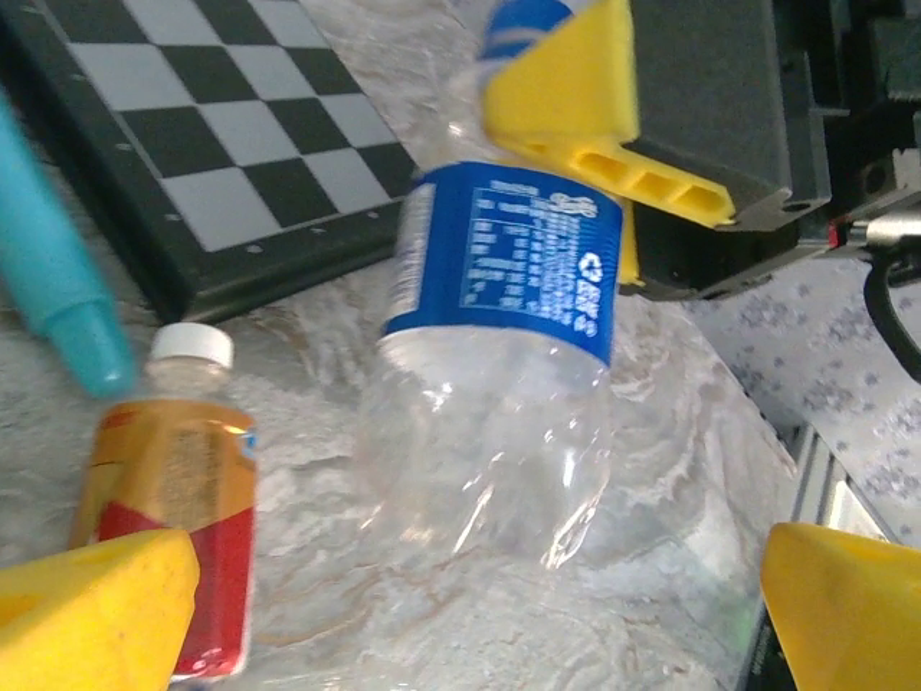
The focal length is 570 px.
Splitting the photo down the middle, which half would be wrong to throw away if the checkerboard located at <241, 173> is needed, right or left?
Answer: Left.
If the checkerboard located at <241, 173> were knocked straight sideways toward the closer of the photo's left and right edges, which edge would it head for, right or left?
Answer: Left.
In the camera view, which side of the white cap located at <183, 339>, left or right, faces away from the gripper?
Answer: Left.
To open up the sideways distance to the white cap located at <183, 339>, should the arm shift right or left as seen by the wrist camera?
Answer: Right.
